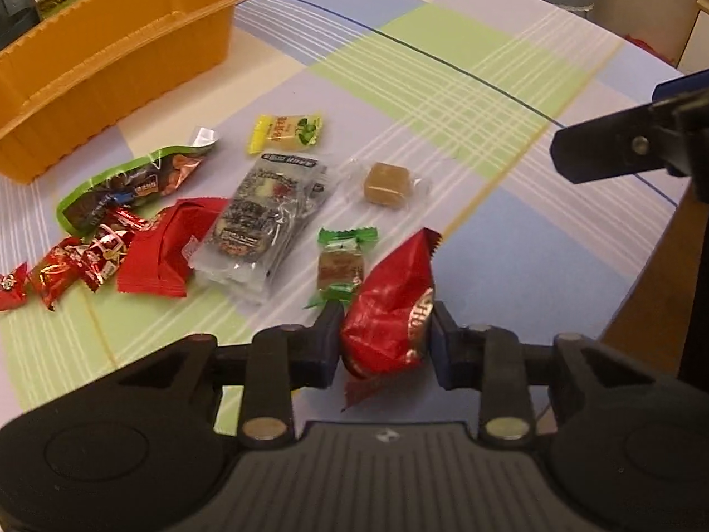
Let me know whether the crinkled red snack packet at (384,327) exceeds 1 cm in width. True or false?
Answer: true
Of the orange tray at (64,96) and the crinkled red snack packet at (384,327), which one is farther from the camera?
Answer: the orange tray
